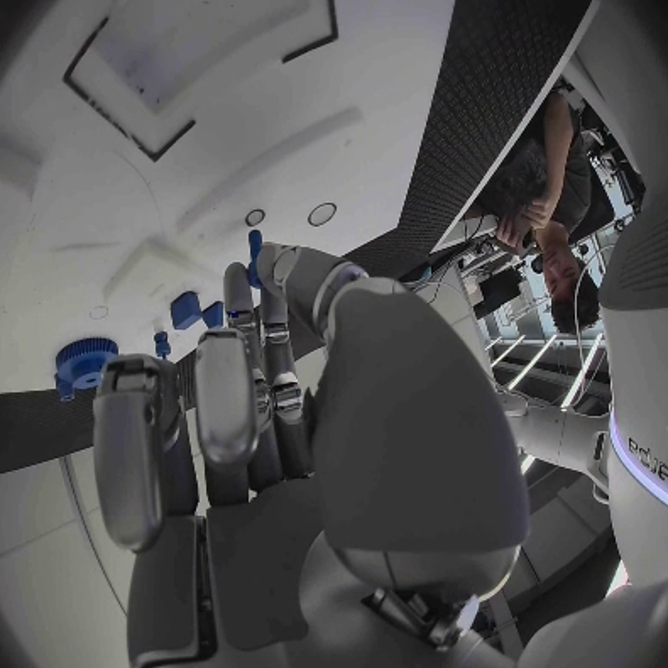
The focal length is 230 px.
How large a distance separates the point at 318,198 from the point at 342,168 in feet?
0.077

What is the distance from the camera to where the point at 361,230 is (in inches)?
8.74

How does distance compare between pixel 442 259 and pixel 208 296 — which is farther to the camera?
pixel 442 259

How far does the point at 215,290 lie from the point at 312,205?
0.097 metres

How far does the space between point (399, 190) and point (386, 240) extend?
0.111 m

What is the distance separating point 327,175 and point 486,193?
0.886 metres

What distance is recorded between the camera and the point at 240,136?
79 mm

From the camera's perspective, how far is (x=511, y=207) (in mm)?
649

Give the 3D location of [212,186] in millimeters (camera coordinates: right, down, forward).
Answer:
(-59, -59, 93)

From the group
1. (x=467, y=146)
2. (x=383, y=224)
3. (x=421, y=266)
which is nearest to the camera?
(x=467, y=146)

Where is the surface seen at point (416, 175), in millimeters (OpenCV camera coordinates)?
(76, -115, 180)

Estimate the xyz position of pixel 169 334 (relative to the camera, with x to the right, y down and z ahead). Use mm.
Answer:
(-162, -1, 188)

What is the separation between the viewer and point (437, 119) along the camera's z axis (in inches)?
4.86

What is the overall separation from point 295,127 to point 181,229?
0.241ft

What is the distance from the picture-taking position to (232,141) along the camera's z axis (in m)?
0.079

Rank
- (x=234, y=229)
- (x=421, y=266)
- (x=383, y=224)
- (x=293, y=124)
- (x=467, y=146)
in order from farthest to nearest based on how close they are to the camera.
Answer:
1. (x=421, y=266)
2. (x=383, y=224)
3. (x=467, y=146)
4. (x=234, y=229)
5. (x=293, y=124)

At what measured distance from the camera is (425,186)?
20.5 centimetres

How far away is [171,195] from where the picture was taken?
83mm

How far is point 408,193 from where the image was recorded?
20.5 centimetres

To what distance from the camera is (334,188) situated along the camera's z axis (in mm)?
142

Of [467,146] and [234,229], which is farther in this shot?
[467,146]

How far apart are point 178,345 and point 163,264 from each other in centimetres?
14.1

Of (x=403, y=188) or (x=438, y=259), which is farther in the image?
(x=438, y=259)
